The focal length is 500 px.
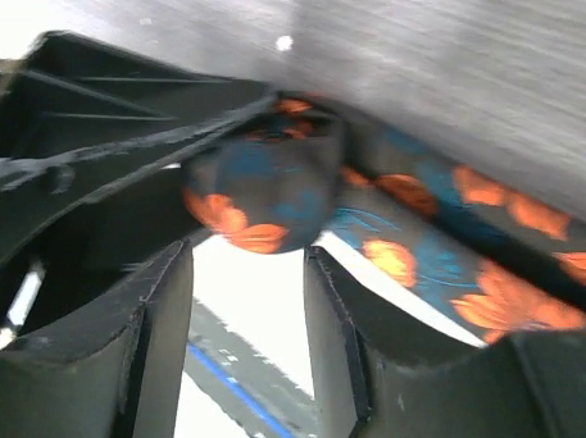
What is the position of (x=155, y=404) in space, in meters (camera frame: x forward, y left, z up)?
(0.092, 0.025, -0.034)

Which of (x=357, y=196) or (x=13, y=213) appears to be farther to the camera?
(x=357, y=196)

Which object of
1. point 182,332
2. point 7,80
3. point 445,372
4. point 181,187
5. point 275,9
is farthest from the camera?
point 181,187

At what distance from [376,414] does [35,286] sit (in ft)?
0.477

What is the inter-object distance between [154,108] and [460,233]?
102 mm

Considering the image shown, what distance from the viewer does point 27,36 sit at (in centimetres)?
29.7

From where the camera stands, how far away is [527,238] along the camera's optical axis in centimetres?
14.1

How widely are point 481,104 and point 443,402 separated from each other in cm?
10.6

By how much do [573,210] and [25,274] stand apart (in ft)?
0.553

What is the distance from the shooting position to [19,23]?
11.66 inches

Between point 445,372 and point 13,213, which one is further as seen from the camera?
point 13,213

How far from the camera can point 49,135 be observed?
14.9 centimetres

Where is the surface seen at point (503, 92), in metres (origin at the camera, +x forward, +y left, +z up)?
(0.132, -0.054, 0.033)

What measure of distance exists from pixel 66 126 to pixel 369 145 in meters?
0.098

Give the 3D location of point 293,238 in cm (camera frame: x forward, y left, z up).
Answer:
(16.8, 0.0, -0.6)

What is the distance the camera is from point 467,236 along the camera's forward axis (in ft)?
0.509

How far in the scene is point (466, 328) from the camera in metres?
0.161

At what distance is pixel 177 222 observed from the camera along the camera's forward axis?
0.600ft

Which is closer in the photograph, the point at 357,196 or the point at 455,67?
the point at 455,67

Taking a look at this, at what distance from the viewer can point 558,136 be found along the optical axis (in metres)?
0.129

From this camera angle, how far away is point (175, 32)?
0.204 m

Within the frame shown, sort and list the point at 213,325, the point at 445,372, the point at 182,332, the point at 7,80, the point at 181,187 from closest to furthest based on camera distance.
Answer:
the point at 445,372, the point at 182,332, the point at 7,80, the point at 181,187, the point at 213,325

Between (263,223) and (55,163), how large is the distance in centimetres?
6.6
